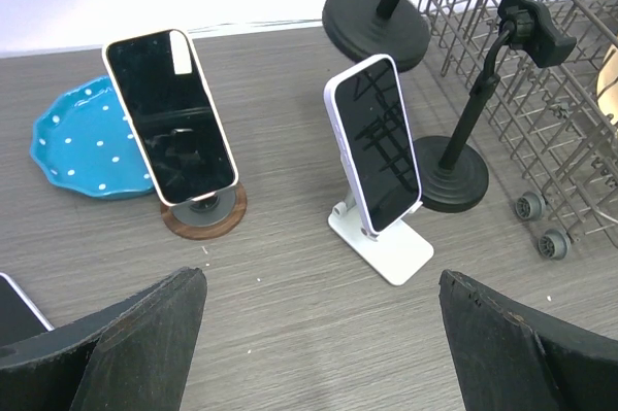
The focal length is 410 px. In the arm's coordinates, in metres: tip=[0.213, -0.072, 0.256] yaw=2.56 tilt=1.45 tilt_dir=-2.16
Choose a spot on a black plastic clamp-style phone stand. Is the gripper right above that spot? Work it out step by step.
Black plastic clamp-style phone stand: at (367, 19)
Spot straight below the gripper: (306, 398)
Offset right in the image: about 0.048 m
Offset up in the image: about 0.318 m
Image right, in the arm's axes = (cos(yaw), sin(yaw)) = (cos(2.56), sin(2.56)) = (-0.836, 0.549)
Image up, in the arm's axes = (-sin(yaw), cos(yaw)) = (-0.549, -0.836)
Move = offset right * image right + offset up * image up = 0.048 * (-0.836, 0.549) + 0.318 * (-0.549, -0.836) = (-0.215, -0.239) m
Target = tip + move = (0.213, -0.072) + (-0.215, -0.239) = (-0.002, -0.311) m
Distance to move = sqrt((-0.215)^2 + (-0.239)^2) = 0.321 m
Lined up (within 0.02 m)? 0.321 >= 0.02, so no
